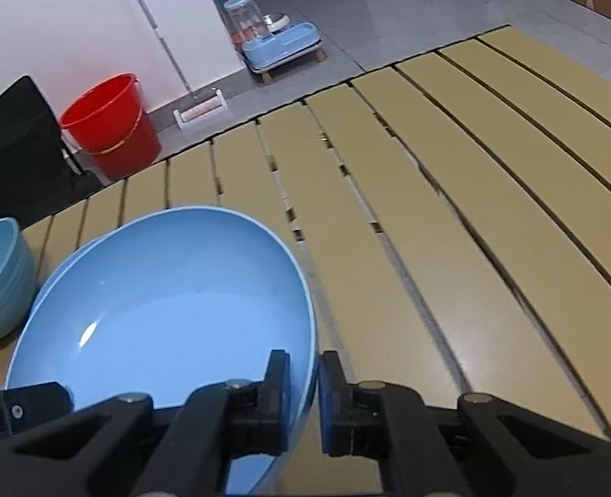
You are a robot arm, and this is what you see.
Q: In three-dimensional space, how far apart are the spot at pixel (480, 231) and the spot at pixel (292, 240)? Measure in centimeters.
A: About 14.5 cm.
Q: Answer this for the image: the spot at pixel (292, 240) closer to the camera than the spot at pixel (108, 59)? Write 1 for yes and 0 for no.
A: 1
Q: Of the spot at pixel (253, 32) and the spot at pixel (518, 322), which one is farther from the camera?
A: The spot at pixel (253, 32).
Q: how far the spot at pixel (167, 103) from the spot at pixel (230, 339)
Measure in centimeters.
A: About 175.6 cm.
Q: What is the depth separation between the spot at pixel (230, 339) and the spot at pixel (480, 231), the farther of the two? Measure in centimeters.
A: About 15.6 cm.
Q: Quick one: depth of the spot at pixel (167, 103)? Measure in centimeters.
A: About 175.0 cm.
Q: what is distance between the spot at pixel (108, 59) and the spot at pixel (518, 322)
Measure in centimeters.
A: About 172.7 cm.
